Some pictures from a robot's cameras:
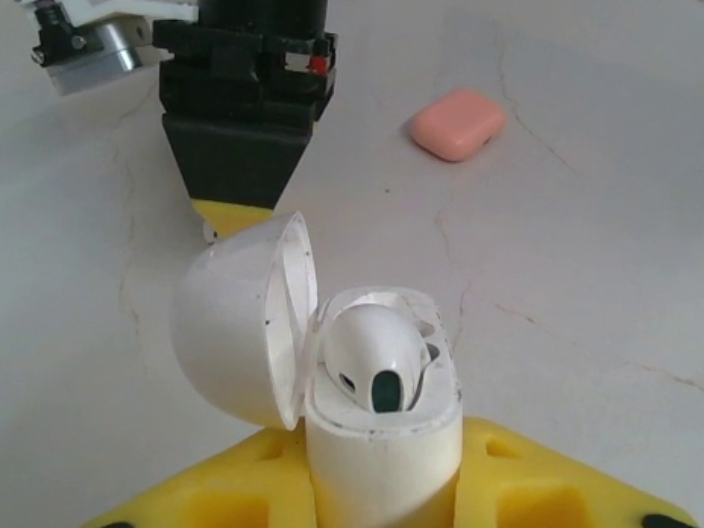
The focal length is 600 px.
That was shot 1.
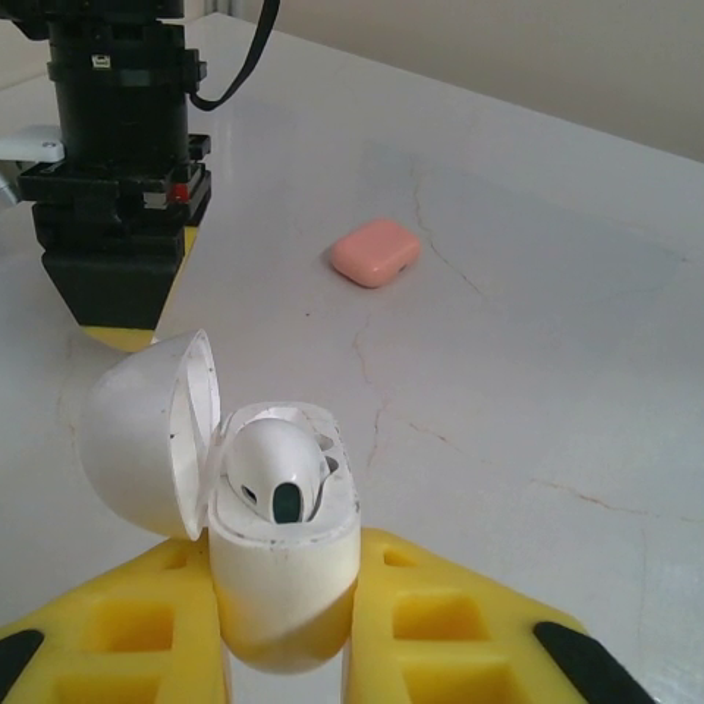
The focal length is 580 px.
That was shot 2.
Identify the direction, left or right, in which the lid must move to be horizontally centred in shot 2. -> right
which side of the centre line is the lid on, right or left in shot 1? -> left
